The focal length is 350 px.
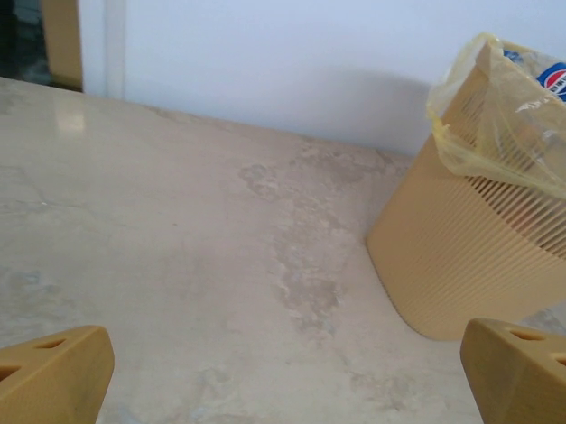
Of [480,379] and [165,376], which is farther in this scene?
[165,376]

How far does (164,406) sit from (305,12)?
0.565 metres

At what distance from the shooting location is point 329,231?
0.535 metres

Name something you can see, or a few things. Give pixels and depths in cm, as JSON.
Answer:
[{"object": "bin", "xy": [465, 257], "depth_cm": 37.2}]

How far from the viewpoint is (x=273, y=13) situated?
549 millimetres

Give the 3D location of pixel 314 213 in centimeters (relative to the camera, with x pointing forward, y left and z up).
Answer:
(55.3, -4.9, -0.2)

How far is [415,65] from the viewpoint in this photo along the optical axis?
0.647 m

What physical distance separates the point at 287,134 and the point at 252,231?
26.9 cm

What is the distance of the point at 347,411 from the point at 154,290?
239 millimetres

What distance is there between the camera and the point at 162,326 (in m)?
0.357

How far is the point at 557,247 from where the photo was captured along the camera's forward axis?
12.18 inches

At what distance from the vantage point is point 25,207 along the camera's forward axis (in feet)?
1.293

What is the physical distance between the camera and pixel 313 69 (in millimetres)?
626

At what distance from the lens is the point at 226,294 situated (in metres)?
0.405

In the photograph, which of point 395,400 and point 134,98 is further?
point 134,98

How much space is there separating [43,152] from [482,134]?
0.518 meters

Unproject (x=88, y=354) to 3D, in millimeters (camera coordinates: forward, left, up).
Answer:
(85, 47, -35)

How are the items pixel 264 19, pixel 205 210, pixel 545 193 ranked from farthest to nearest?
pixel 264 19 > pixel 205 210 > pixel 545 193
